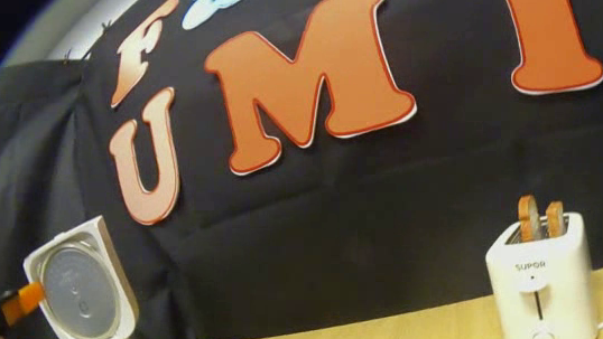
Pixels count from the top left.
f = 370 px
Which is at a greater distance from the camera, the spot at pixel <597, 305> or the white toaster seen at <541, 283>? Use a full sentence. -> Of the spot at pixel <597, 305> and the white toaster seen at <541, 283>, the camera is farther from the spot at pixel <597, 305>.
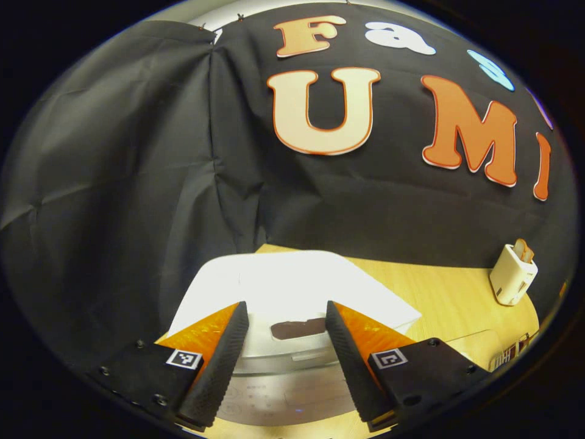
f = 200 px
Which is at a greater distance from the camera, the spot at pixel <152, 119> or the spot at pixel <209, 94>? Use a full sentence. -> Of the spot at pixel <152, 119> and the spot at pixel <209, 94>, the camera is farther from the spot at pixel <209, 94>.
